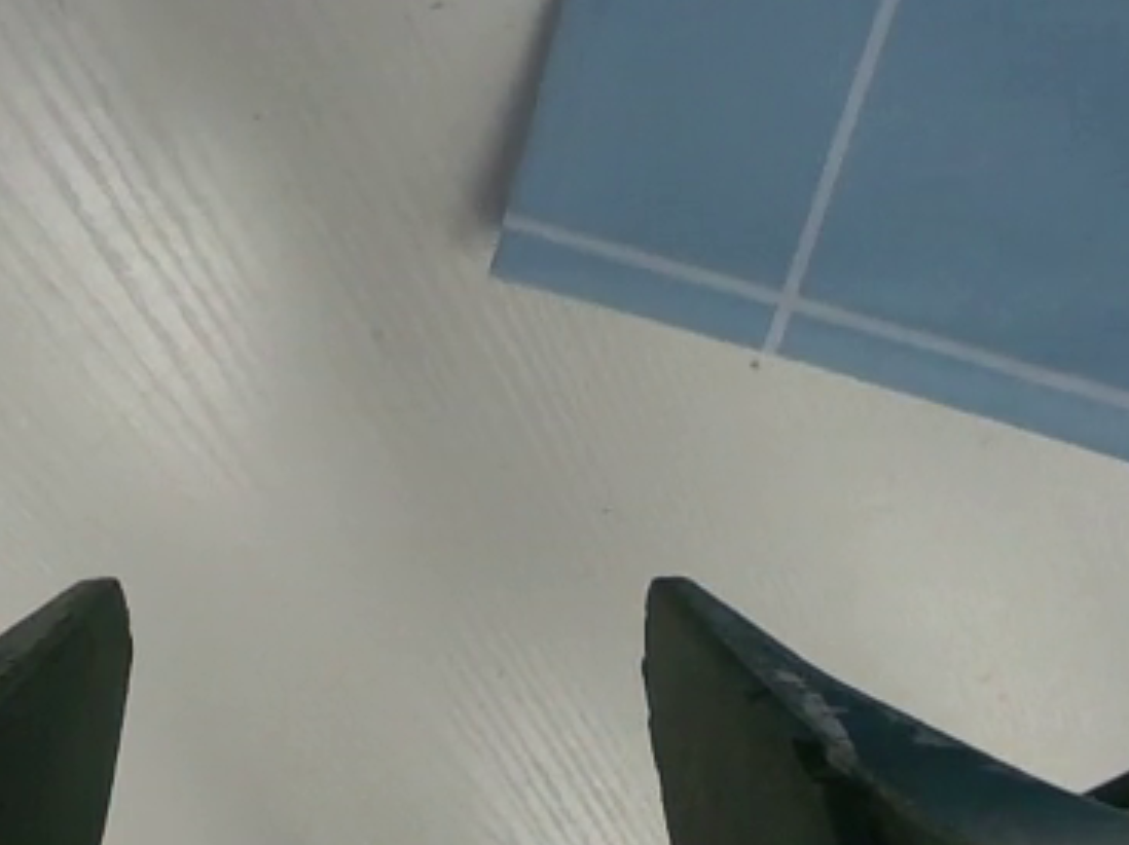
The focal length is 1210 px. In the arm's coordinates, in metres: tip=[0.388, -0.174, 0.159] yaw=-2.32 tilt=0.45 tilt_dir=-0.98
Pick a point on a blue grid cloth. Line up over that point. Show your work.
Blue grid cloth: at (951, 94)
Spot straight below the gripper: (316, 258)
Error right in the picture: about 0.145 m
Error up in the picture: about 0.035 m
Picture right, in the arm's axes = (cos(yaw), sin(yaw)) = (cos(-2.32), sin(-2.32)) = (-0.681, -0.732)
Picture up, in the arm's axes = (-sin(yaw), cos(yaw)) = (0.732, -0.681)
Move = error right * picture right + error up * picture up = 0.145 * (-0.681, -0.732) + 0.035 * (0.732, -0.681) = (-0.073, -0.130) m
New position = tip + move = (0.388, -0.174) + (-0.073, -0.130) = (0.315, -0.304) m
Distance to move = sqrt((-0.073)^2 + (-0.130)^2) = 0.149 m
Lined up already (within 0.02 m)? 0.149 >= 0.02, so no
